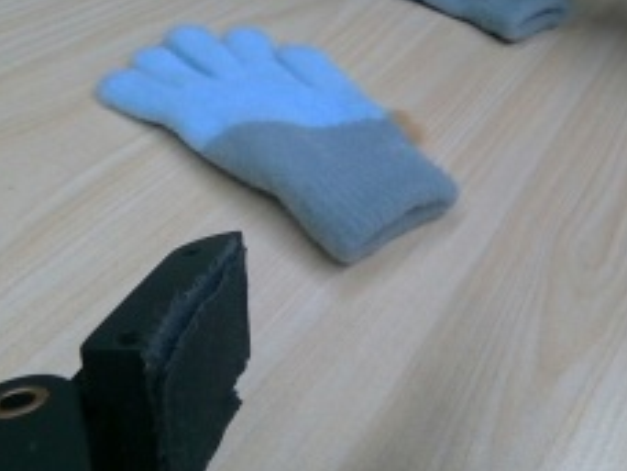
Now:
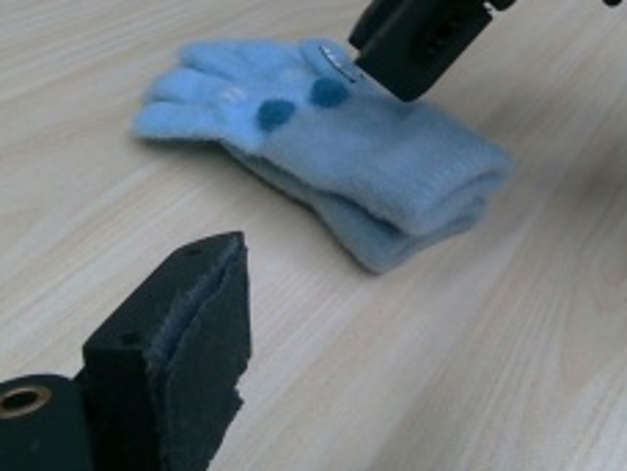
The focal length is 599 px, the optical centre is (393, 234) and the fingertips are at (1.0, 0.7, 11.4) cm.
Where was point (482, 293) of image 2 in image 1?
[456, 282]
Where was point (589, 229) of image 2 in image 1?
[567, 213]
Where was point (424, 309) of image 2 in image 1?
[395, 301]
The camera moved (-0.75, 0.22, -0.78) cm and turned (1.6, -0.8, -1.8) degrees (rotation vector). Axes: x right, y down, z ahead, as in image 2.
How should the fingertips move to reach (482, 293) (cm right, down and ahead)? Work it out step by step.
Same point in image 1: (456, 282)
Lens distortion: small
Without the rotation = (456, 282) rotated by (-1.6, 0.8, 1.8) degrees = (463, 301)
Shift in x = 463 - 482 = -19 px
Pixels from centre = 463 - 393 = 70 px
Depth = (focal length × move right - pixels from centre × move ahead) / shift = (599 × (-0.75) - 70 × (-0.78)) / (-19) = (-449.25 - (-54.6)) / (-19) = -394.65 / (-19) = 20.8 cm
Right of the camera = (x - centre x) × depth / focal length = (482 - 393) × 20.8 / 599 = 3.1 cm
Down from the camera = (y - centre y) × depth / focal length = (293 - 234) × 20.8 / 599 = 2.0 cm
From the fingertips = (right, down, depth) - fingertips = (3.1, 2.0, 20.8) - (1.0, 0.7, 11.4) = (2.1, 1.3, 9.4) cm
Between the fingers? no
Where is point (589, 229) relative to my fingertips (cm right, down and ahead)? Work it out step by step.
Same point in image 1: (567, 213)
Lens distortion: small
Without the rotation = (567, 213) rotated by (-1.6, 0.8, 1.8) degrees = (576, 235)
Shift in x = 576 - 589 = -13 px
Pixels from centre = 576 - 393 = 183 px
Depth = (focal length × move right - pixels from centre × move ahead) / shift = (599 × (-0.75) - 183 × (-0.78)) / (-13) = (-449.25 - (-142.74)) / (-13) = -306.51 / (-13) = 23.6 cm
Right of the camera = (x - centre x) × depth / focal length = (589 - 393) × 23.6 / 599 = 7.7 cm
Down from the camera = (y - centre y) × depth / focal length = (229 - 234) × 23.6 / 599 = -0.2 cm
From the fingertips = (right, down, depth) - fingertips = (7.7, -0.2, 23.6) - (1.0, 0.7, 11.4) = (6.7, -0.9, 12.2) cm
Between the fingers? no
